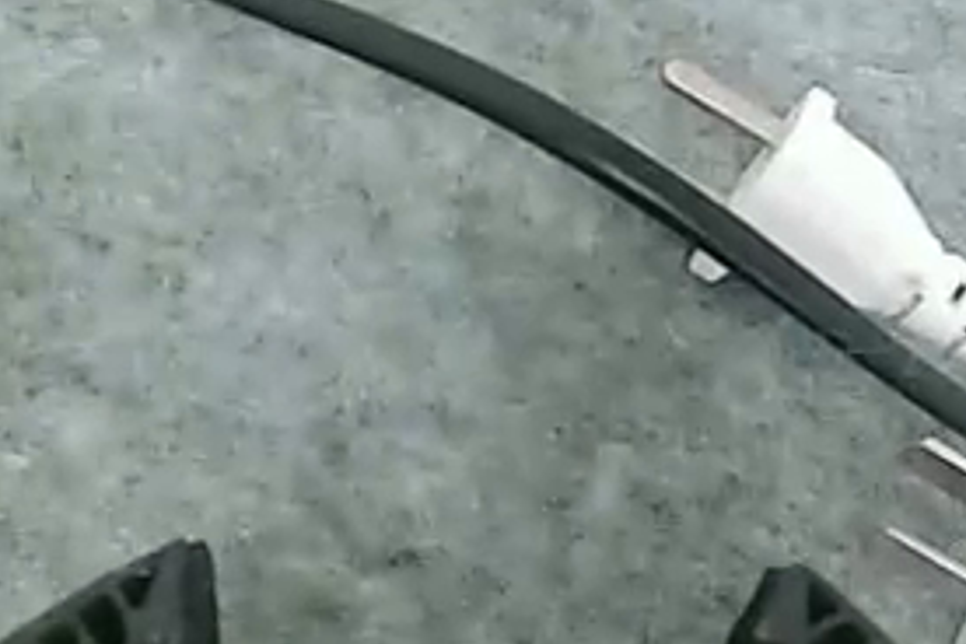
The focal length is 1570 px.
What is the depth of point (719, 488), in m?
0.182
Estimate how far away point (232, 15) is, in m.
0.199
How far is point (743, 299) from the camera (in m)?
0.193
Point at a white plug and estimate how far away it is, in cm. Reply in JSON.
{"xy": [820, 194], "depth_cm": 18.1}
